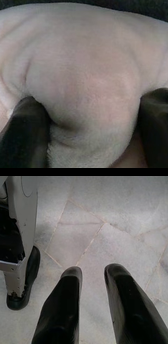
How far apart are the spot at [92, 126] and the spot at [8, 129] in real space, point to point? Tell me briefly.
Approximately 25mm.
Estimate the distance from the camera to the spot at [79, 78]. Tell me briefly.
About 72mm from the camera.
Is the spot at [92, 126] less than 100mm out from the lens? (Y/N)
Y
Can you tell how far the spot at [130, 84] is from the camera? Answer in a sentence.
That's 80mm.
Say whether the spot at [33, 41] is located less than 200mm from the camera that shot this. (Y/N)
Y
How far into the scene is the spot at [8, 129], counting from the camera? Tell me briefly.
Depth: 65mm.
